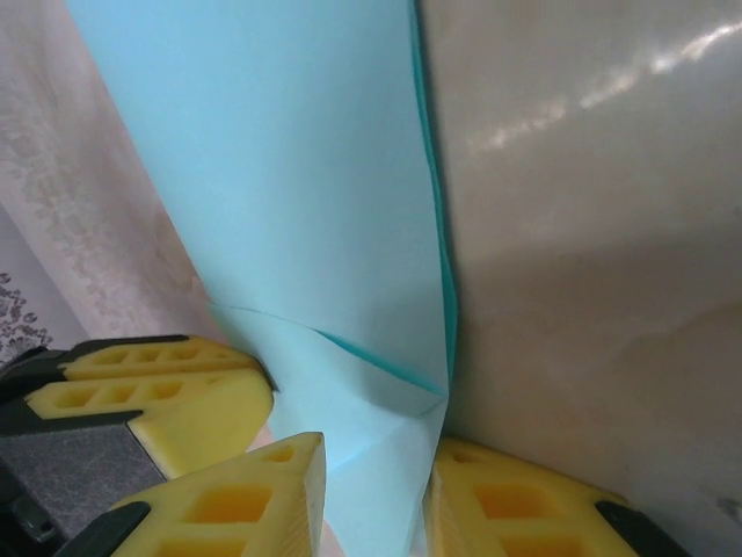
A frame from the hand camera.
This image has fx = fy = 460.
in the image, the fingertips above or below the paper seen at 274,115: below
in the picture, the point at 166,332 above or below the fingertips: above
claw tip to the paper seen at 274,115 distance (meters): 0.068
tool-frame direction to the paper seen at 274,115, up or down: up
